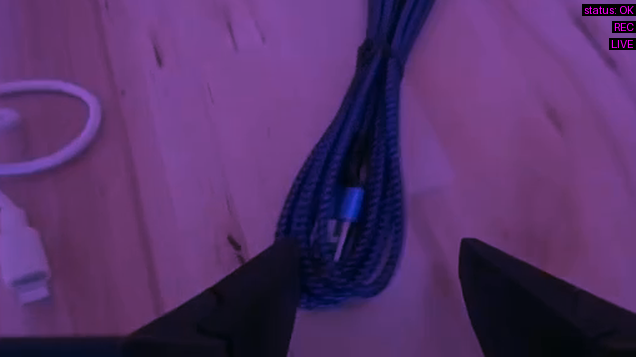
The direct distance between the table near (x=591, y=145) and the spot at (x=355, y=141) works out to 8.4 cm.
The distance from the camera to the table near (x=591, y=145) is 13.7 cm.
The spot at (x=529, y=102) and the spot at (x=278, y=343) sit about 12.0 cm from each other.
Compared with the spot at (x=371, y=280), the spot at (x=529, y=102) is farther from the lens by 2.5 cm.
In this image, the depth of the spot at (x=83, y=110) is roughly 13.8 cm.
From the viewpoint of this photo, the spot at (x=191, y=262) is 12.0 cm away.
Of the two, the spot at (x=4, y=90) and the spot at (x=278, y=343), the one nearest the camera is the spot at (x=278, y=343).
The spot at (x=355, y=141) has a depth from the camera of 13.0 cm.
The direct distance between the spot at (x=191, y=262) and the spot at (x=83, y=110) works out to 6.5 cm.
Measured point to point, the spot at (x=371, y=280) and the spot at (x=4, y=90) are 13.3 cm apart.
